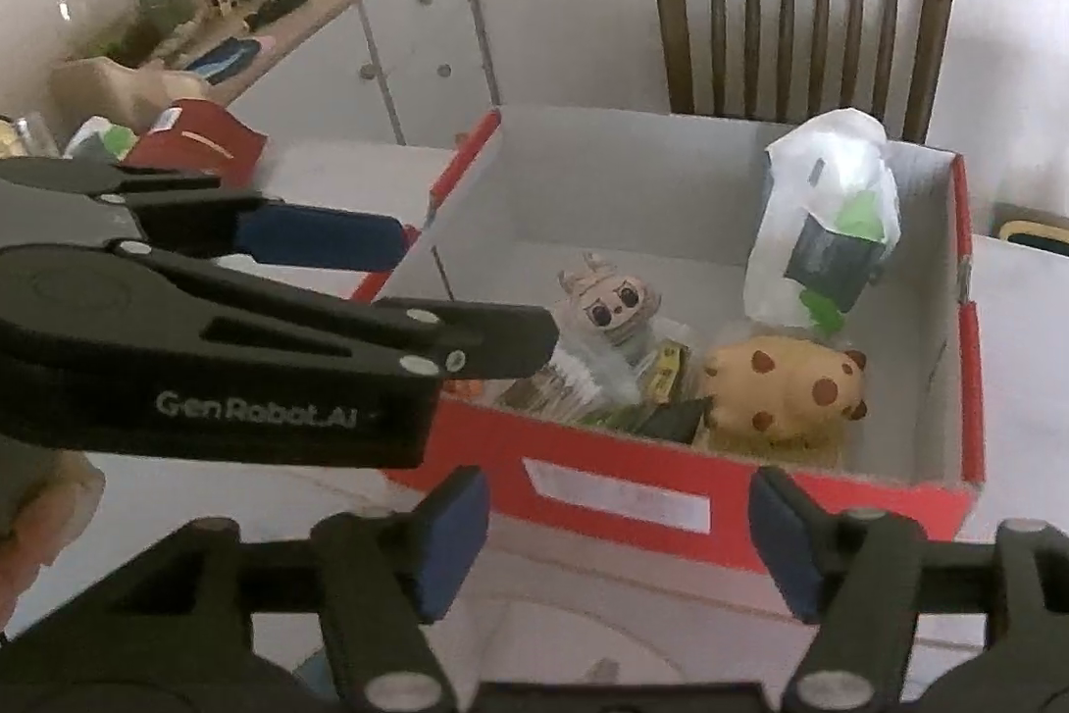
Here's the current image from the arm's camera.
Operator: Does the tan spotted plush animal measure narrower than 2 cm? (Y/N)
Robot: N
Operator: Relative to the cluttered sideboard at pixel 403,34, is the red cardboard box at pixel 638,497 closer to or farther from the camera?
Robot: closer
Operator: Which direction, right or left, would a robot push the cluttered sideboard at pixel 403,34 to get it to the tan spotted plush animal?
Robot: right
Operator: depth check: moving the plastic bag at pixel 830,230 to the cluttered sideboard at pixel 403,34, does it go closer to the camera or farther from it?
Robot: farther
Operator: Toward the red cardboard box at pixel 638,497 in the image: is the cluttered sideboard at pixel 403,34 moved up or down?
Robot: down
